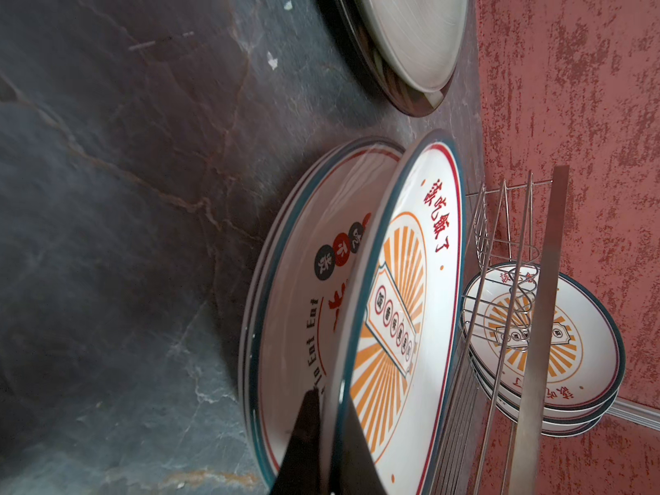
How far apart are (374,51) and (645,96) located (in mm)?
440

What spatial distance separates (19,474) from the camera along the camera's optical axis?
0.077 metres

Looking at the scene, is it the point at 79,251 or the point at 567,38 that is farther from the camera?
the point at 567,38

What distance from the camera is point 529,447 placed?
0.191 m

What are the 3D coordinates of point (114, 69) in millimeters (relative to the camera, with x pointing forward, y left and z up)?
(85, 67, 52)

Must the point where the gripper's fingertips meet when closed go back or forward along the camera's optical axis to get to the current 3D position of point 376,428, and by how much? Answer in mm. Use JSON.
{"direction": "forward", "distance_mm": 57}

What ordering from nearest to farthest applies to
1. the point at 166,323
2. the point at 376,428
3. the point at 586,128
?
the point at 166,323 → the point at 376,428 → the point at 586,128

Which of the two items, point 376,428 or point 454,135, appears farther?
point 454,135

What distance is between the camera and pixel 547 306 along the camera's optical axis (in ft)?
0.784

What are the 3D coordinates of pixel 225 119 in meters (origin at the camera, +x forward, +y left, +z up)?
(0.115, 0.044, 0.050)

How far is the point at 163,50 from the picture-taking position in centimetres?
9.5

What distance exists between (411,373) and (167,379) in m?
0.151

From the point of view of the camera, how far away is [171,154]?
10.0cm

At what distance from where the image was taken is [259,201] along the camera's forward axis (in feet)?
0.431

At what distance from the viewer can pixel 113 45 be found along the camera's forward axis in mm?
84

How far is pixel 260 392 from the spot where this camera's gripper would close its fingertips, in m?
0.024

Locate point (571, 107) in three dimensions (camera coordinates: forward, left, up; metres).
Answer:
(0.405, -0.348, 0.189)

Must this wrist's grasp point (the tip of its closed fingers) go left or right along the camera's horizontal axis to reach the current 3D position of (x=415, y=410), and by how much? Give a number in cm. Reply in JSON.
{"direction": "right", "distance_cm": 6.1}

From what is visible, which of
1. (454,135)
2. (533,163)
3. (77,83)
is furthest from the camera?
(533,163)

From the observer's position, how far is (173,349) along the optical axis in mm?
106

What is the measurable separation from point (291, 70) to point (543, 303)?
26.0 centimetres

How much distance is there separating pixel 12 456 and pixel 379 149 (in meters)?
0.169

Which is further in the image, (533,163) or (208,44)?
(533,163)

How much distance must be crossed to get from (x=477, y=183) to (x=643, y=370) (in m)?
0.570

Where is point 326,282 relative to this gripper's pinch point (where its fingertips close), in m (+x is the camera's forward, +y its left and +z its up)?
(0.057, 0.000, 0.033)

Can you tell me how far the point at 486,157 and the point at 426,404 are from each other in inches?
17.94

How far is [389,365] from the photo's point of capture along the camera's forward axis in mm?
160
